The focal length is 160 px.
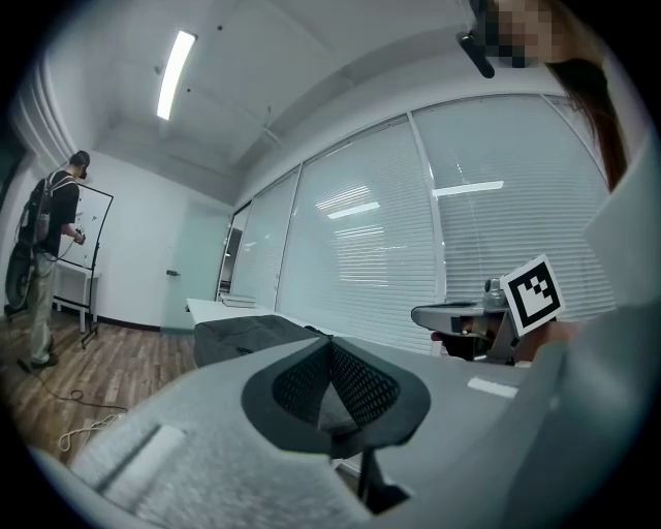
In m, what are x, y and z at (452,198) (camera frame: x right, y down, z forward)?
(0.591, -0.307, 0.609)

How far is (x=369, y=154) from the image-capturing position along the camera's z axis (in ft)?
3.318

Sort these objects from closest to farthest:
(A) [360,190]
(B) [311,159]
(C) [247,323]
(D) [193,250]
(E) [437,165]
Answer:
(C) [247,323] < (E) [437,165] < (A) [360,190] < (B) [311,159] < (D) [193,250]

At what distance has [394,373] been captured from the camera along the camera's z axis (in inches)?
2.40

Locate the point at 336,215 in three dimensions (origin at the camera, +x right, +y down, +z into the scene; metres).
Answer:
(0.040, -0.328, 1.061)

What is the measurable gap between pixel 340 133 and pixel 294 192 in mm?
764

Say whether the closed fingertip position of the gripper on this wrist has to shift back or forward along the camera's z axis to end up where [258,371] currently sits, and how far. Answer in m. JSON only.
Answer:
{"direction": "back", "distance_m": 0.048}

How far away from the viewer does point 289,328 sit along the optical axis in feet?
1.670

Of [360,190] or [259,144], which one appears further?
[259,144]

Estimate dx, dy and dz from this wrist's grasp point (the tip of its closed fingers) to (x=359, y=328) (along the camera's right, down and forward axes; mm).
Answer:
(145, 289, 657)

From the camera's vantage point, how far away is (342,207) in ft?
3.426

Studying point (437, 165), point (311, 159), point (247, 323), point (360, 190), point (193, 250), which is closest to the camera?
point (247, 323)

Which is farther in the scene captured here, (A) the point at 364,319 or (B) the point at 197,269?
(B) the point at 197,269

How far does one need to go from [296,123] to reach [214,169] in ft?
6.315

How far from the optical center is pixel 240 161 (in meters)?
2.798

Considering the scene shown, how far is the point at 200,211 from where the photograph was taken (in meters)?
2.365

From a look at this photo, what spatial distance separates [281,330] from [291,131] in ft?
9.847

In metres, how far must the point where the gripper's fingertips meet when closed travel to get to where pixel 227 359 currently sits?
0.306

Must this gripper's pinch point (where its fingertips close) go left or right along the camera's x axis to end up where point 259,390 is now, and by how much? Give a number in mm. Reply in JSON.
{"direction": "left", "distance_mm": 37}

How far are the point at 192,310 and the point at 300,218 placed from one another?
104.2cm

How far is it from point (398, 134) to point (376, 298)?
114.3 centimetres

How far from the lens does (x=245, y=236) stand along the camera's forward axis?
208.9 cm

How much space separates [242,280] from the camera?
1.786 meters

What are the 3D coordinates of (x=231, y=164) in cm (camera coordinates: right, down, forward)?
(-218.0, -216.1, 278.0)

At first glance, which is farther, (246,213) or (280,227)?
(246,213)

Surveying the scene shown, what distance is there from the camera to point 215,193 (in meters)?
2.565

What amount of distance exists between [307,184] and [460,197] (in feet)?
4.090
